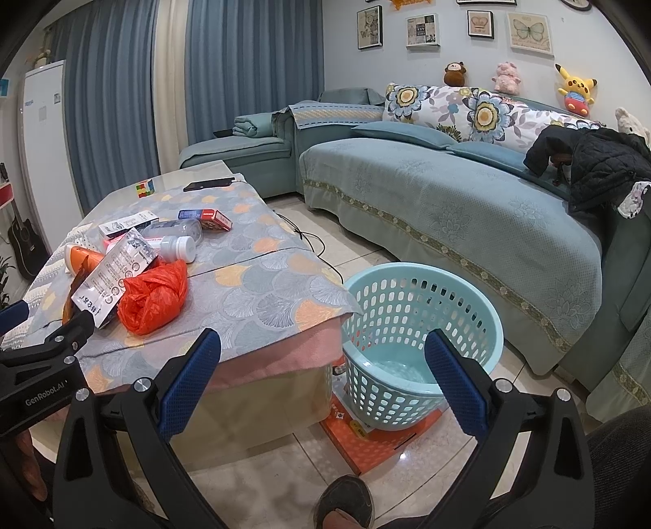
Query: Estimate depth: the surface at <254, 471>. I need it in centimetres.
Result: 39.1
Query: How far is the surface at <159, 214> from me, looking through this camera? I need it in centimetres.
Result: 53.9
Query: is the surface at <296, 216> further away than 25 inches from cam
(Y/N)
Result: Y
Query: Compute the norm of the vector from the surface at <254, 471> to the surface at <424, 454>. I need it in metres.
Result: 0.373
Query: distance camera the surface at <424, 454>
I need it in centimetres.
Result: 39.7
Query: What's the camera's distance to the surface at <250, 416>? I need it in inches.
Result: 12.3
